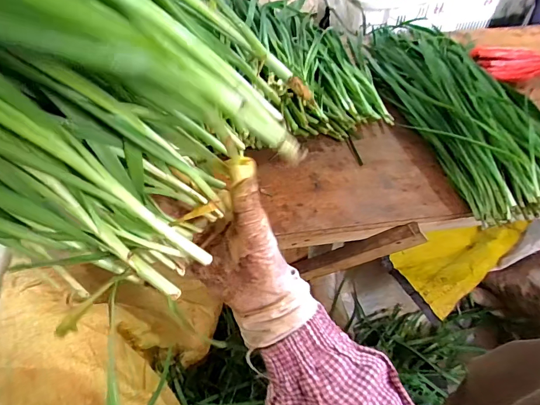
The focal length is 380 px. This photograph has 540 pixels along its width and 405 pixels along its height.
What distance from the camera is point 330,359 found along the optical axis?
279 mm

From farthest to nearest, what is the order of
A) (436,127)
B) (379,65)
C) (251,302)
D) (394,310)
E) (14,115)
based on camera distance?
(394,310), (379,65), (436,127), (251,302), (14,115)

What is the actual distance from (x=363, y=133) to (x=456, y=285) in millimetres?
340

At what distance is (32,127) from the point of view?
0.177 m

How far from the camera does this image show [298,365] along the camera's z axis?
0.918 feet

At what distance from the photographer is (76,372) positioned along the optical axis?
1.322 ft

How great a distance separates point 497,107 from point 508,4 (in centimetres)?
79.3

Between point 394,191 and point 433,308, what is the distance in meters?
0.282

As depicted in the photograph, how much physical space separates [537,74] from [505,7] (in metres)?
0.617

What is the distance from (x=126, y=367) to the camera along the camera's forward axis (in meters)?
0.476

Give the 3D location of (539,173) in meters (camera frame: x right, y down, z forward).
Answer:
(0.317, -0.034, 0.436)

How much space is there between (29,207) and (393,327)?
0.767 metres

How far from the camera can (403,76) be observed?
24.35 inches

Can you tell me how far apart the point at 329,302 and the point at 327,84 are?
0.371m

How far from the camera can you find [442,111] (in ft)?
1.768

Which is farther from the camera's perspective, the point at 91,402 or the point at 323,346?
the point at 91,402

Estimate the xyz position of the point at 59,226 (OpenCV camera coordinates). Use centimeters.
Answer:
(-10.8, 1.3, 20.1)

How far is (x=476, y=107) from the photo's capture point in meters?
0.514

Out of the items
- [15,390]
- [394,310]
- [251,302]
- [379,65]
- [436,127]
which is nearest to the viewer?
[251,302]

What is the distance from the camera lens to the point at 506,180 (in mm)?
462

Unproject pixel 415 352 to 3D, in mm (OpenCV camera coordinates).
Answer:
(298, 305, 755)

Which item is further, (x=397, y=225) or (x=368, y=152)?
(x=368, y=152)

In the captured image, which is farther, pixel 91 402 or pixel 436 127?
pixel 436 127
